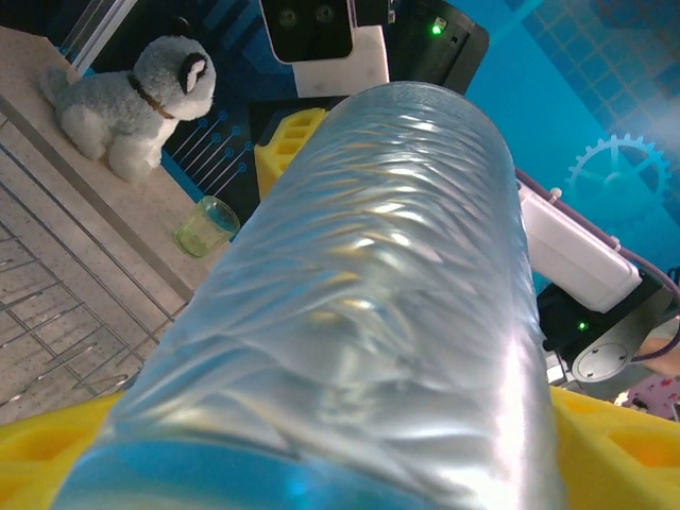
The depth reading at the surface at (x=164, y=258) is 588 mm.
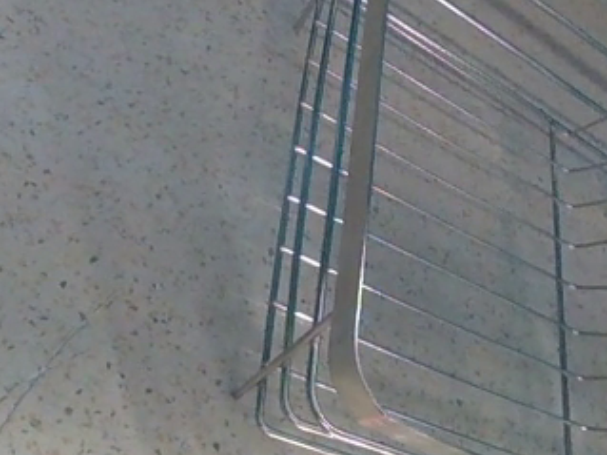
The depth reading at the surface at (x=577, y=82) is 638 mm.
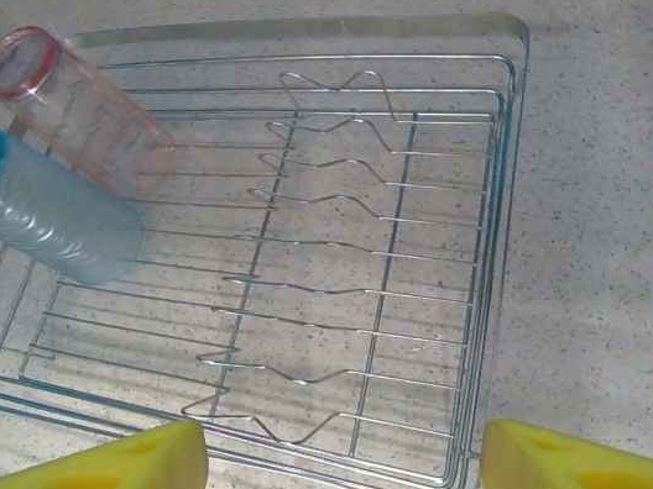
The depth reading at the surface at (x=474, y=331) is 344 mm.
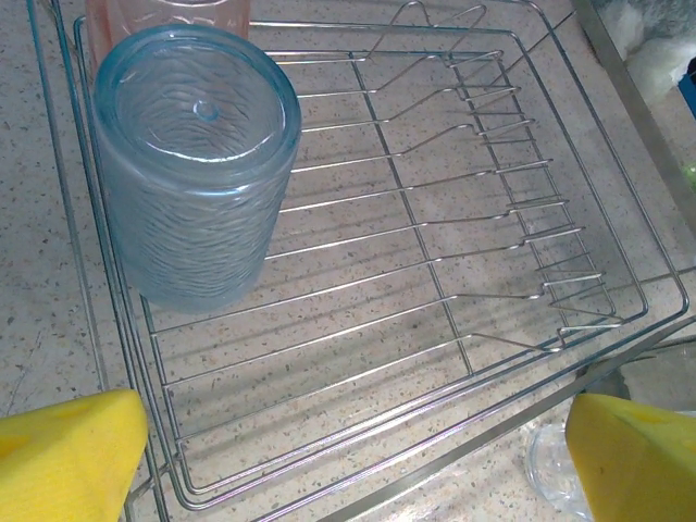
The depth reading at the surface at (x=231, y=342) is 275 mm.
